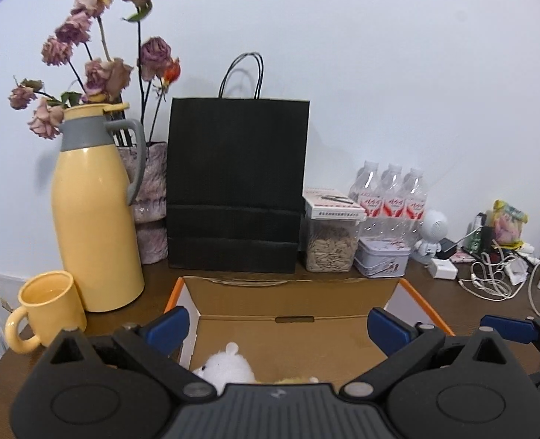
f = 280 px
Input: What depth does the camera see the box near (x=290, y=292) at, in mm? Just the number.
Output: 376
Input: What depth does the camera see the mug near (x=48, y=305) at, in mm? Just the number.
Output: 253
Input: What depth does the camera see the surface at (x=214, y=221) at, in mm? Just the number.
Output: 509
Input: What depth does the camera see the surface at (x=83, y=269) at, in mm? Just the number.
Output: 335
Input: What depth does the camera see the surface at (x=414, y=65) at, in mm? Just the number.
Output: 529
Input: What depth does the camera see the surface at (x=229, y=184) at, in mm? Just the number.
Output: 493
